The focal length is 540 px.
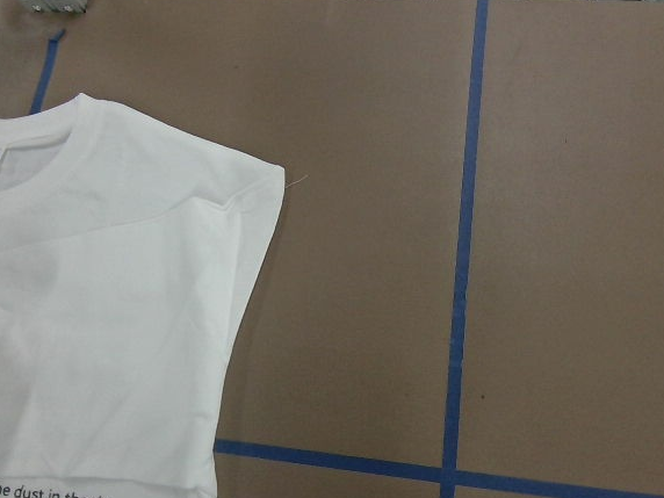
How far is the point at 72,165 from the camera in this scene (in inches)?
19.07

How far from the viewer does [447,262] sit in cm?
41.8

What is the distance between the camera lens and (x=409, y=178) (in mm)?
440

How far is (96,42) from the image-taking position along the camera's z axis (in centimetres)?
51.7

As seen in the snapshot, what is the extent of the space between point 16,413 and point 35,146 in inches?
9.18

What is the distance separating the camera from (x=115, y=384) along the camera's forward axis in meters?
0.424

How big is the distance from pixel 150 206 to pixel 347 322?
7.78 inches

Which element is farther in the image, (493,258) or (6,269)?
(6,269)

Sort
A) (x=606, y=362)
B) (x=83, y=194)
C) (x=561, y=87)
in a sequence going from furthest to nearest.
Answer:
(x=83, y=194) → (x=561, y=87) → (x=606, y=362)

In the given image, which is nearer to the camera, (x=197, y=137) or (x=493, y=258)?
(x=493, y=258)

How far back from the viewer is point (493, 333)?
1.311ft

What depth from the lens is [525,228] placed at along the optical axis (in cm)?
41.7

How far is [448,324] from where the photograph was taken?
406 millimetres

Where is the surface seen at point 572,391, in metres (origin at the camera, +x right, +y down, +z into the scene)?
(0.173, 0.103, 0.381)

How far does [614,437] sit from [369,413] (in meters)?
0.172

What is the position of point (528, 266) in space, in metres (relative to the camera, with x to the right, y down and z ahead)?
(0.151, 0.013, 0.409)

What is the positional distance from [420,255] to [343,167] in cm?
10.0

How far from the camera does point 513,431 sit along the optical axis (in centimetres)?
38.0

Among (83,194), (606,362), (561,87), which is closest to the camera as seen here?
(606,362)

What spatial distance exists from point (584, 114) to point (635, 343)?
0.187m

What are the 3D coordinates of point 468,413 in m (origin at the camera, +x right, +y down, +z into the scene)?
(0.099, 0.120, 0.387)

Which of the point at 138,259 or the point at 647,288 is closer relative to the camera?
the point at 647,288

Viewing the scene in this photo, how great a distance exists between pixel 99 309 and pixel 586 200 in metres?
0.400
